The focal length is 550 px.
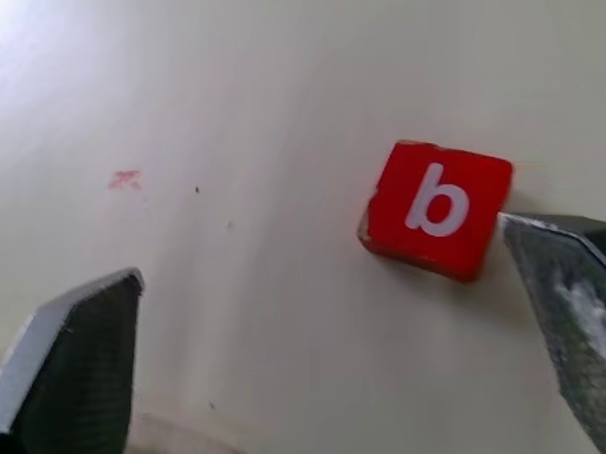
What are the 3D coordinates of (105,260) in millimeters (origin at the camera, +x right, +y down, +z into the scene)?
(-59, 10, 157)

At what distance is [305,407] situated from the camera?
129 millimetres

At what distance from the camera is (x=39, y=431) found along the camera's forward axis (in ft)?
0.204

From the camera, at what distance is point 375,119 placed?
16.2cm

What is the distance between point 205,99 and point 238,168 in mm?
31

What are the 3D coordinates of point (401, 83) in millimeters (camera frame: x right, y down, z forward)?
(29, -42, 165)

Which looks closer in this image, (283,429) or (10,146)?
(283,429)

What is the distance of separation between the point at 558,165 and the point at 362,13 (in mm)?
80

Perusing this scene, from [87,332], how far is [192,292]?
0.226 feet

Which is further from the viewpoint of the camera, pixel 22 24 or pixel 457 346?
pixel 22 24

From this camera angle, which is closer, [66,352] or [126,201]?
[66,352]

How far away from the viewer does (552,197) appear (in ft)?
0.458

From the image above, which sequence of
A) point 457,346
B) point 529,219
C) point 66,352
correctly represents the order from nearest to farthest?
point 66,352, point 529,219, point 457,346

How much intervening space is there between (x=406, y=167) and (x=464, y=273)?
0.029m

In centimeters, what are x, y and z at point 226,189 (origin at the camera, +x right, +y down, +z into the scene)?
(-2.3, -1.1, 16.1)

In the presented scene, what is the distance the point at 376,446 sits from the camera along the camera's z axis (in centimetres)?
12.4

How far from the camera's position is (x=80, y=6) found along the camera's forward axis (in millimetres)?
215

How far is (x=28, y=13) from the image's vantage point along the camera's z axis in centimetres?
22.4

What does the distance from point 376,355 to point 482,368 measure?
0.94 inches

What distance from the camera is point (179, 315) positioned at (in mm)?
145

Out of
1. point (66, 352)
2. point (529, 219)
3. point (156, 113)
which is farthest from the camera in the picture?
point (156, 113)

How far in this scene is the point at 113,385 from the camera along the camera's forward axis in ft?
0.275

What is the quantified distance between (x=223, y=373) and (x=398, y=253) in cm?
5.3
